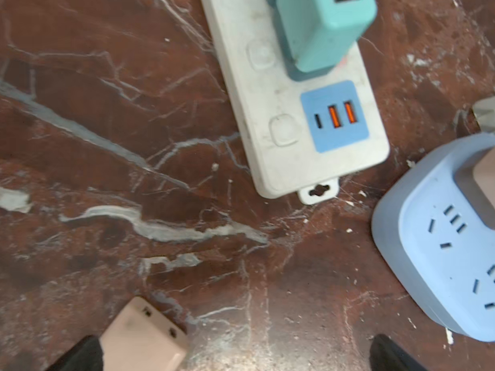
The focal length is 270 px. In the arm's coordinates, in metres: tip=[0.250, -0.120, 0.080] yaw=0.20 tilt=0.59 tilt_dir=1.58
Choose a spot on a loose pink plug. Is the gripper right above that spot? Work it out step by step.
Loose pink plug: pixel (140, 362)
Going straight down, the gripper lands at: (218, 299)
Offset right in the image ≈ -0.041 m
Offset up in the image ≈ -0.022 m
Image right, in the arm's axes = (cos(yaw), sin(yaw)) = (cos(0.20), sin(0.20)) = (0.980, 0.199)
Image up, in the arm's axes = (-sin(yaw), cos(yaw)) = (-0.199, 0.980)
Move = offset right × image right + offset up × image up = -0.041 × (0.980, 0.199) + (-0.022) × (-0.199, 0.980) = (-0.036, -0.030) m
New position = tip + move = (0.250, -0.120) + (-0.036, -0.030) = (0.214, -0.150) m
Distance to move = √((-0.036)² + (-0.030)²) = 0.047 m
Lined up (within 0.02 m)? 0.047 ≥ 0.02, so no
